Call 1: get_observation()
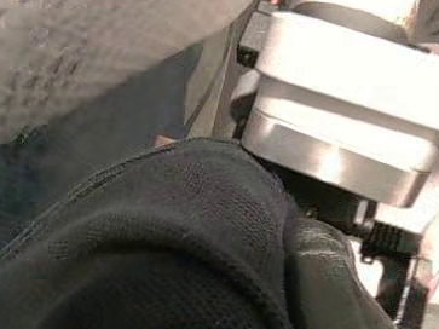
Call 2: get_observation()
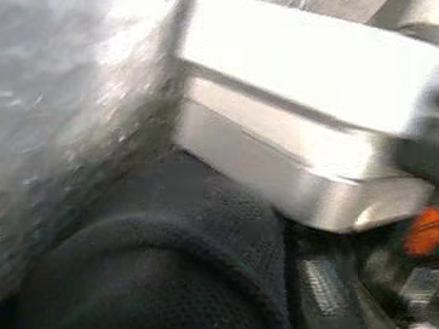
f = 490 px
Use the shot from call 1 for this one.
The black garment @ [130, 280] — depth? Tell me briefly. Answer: Approximately 63 mm.
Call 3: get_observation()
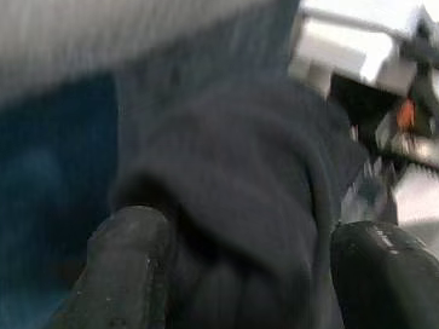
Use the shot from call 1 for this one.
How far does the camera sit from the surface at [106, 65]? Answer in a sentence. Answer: I'd estimate 201 mm.
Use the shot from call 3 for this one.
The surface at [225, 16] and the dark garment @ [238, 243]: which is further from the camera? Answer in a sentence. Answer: The surface at [225, 16] is the farther one.
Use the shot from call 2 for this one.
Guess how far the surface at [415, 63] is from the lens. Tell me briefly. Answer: 67 mm from the camera.
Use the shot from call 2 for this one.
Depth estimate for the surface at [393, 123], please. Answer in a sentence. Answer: That's 68 mm.
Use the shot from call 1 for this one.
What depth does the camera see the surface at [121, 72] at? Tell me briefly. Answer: Somewhere near 220 mm.
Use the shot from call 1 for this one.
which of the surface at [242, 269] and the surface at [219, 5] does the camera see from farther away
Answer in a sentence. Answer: The surface at [219, 5] lies farther out.
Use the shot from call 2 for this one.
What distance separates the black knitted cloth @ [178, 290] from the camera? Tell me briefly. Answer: Depth: 62 mm.
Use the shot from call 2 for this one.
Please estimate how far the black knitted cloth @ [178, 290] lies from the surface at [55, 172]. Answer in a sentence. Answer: My estimate is 44 mm.
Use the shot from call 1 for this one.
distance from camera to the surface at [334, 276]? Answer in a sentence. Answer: Its depth is about 72 mm.
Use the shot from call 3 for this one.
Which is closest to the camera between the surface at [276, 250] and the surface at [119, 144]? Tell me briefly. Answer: The surface at [276, 250], I think.
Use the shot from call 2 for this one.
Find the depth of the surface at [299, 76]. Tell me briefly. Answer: Close to 75 mm.
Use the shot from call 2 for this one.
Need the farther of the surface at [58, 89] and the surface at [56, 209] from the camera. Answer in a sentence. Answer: That would be the surface at [56, 209].
